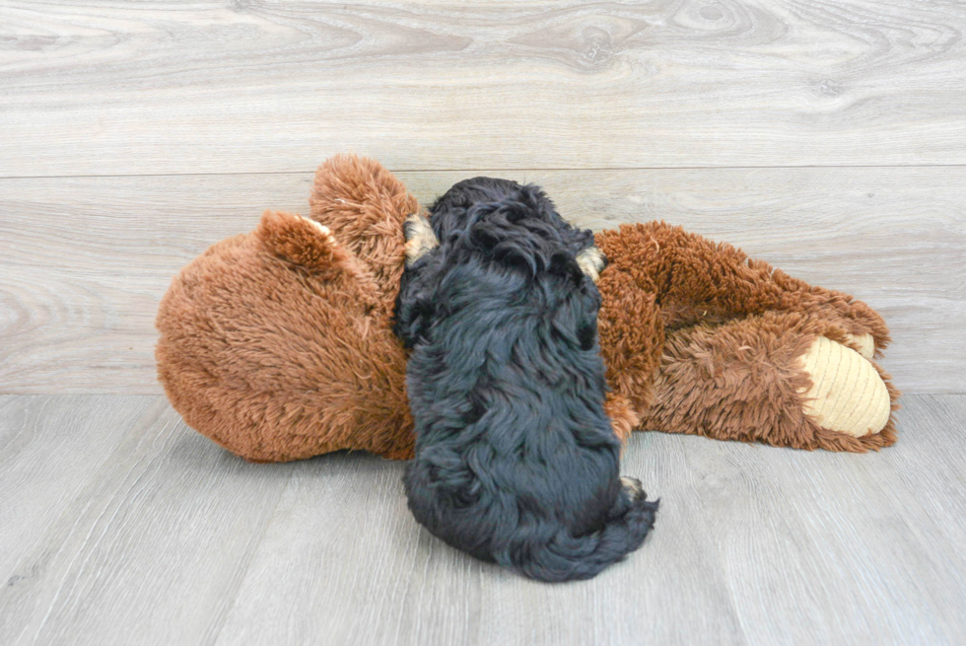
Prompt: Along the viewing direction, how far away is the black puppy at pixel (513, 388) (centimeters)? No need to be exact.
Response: Maybe 59 centimeters.

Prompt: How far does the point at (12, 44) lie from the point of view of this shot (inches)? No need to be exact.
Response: The depth is 29 inches.

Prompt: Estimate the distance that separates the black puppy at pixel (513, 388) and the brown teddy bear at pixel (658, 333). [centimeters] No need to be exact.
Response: Close to 17 centimeters.

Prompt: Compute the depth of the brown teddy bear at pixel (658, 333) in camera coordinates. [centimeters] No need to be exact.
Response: 71 centimeters or so.

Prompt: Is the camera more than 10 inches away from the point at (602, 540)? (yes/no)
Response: Yes.

